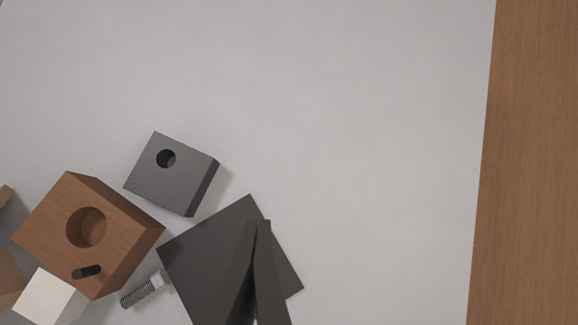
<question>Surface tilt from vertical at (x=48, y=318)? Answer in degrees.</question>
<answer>90</answer>
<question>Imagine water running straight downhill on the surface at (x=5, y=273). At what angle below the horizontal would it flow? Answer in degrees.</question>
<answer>90</answer>
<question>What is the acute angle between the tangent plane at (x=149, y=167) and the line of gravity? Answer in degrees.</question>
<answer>90</answer>
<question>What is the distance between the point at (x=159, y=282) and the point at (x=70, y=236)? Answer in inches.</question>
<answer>3</answer>
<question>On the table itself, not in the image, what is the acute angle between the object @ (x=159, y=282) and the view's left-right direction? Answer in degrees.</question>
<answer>33</answer>
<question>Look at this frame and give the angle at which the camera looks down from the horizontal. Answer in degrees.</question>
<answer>79</answer>
